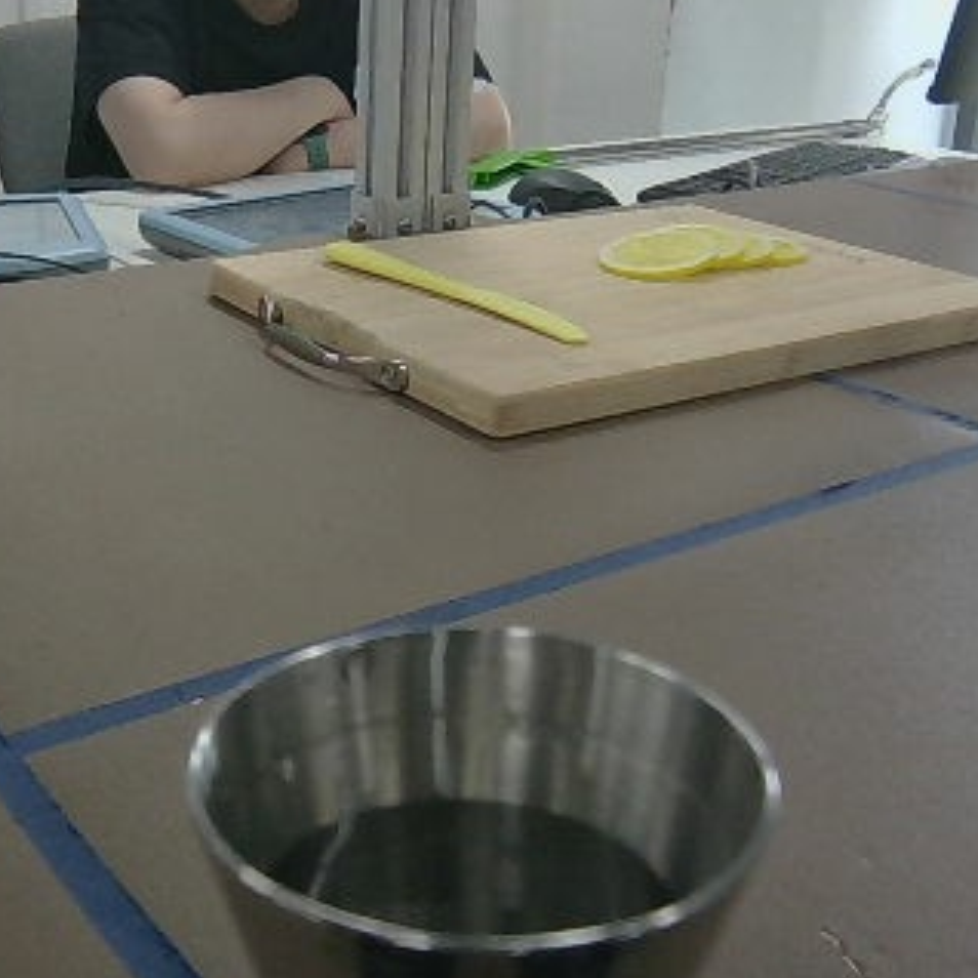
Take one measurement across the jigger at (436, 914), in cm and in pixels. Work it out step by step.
Real size ≈ 5.7 cm
Edge pixels: (235, 914), (721, 914)
Apparent size = 721 - 235 = 486 px
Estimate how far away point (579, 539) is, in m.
0.453
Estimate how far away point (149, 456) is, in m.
0.512
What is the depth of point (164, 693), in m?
0.362
